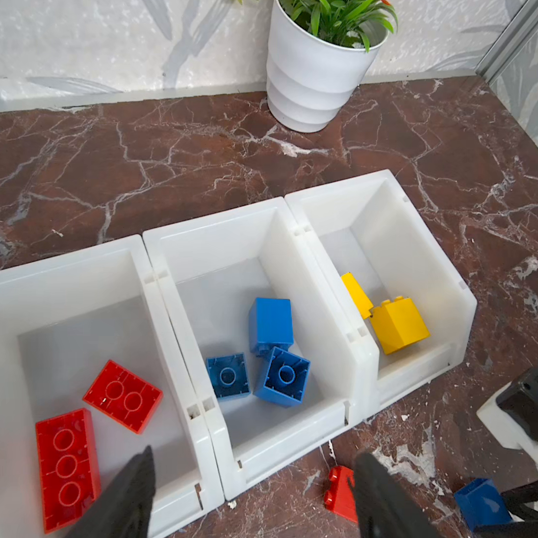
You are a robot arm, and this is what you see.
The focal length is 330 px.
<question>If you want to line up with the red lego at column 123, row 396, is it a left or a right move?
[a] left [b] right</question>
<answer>a</answer>
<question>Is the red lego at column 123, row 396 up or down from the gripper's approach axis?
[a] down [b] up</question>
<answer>a</answer>
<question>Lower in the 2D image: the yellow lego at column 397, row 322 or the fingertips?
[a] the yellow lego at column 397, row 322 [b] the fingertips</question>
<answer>b</answer>
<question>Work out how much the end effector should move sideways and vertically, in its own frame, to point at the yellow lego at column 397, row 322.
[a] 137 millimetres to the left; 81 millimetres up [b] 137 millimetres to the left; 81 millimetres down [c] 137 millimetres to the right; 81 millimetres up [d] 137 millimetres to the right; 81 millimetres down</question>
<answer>d</answer>
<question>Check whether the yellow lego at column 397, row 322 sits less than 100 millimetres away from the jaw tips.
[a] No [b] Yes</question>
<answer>a</answer>
